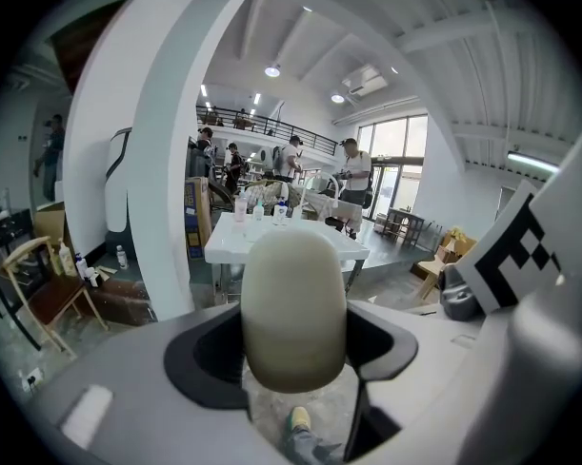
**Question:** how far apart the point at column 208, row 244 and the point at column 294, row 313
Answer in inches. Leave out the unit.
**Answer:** 17.1

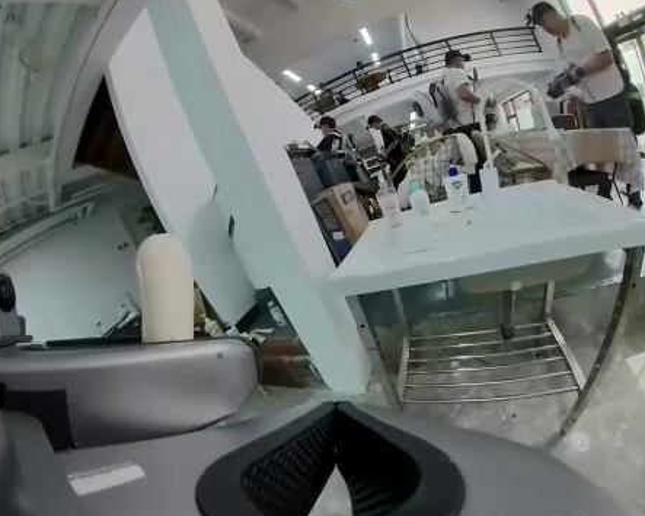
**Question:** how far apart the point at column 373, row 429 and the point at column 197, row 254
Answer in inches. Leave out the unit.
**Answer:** 68.9

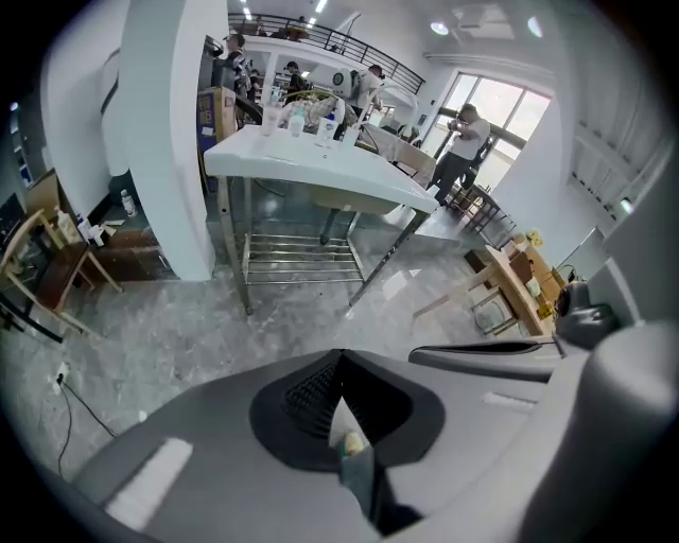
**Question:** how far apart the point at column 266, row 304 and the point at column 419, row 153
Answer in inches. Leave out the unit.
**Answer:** 75.4

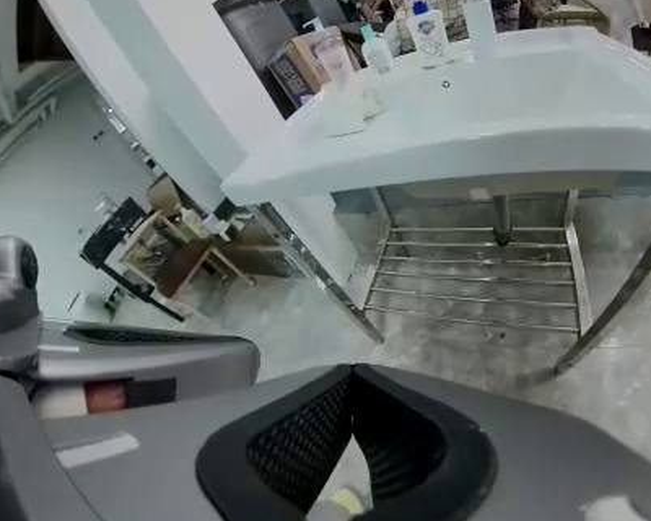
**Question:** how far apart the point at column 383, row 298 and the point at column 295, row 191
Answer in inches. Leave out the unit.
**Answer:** 32.9

